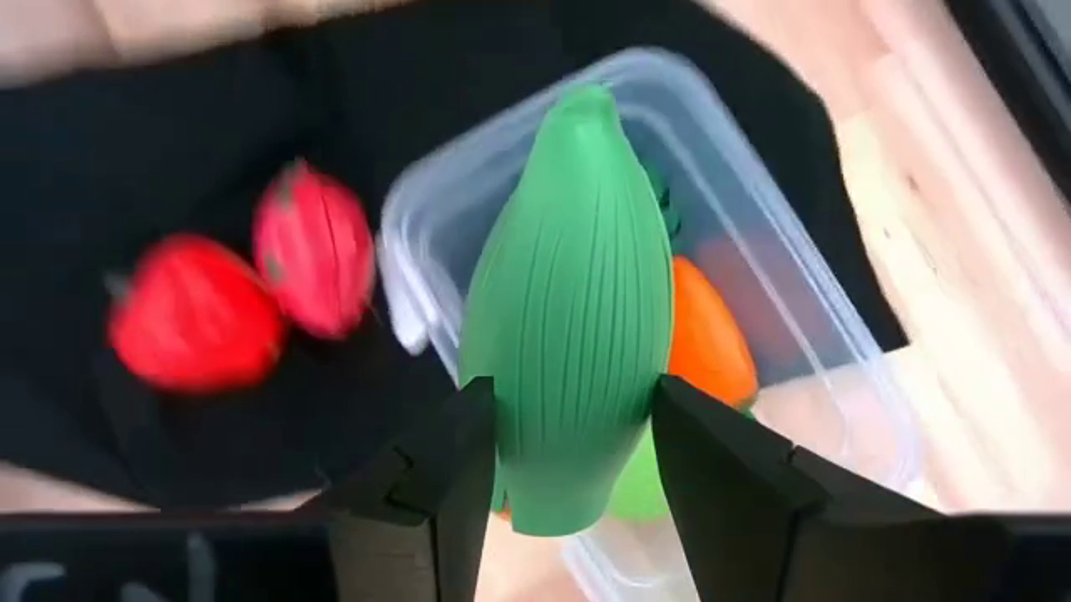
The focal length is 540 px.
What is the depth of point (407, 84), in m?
0.267
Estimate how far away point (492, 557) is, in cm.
25.3
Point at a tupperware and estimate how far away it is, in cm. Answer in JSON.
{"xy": [830, 407], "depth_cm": 26.3}
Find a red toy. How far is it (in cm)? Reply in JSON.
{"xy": [194, 328], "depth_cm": 20.7}
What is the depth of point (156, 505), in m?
0.243
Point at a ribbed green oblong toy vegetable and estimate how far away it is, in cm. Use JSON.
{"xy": [566, 326], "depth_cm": 9.4}
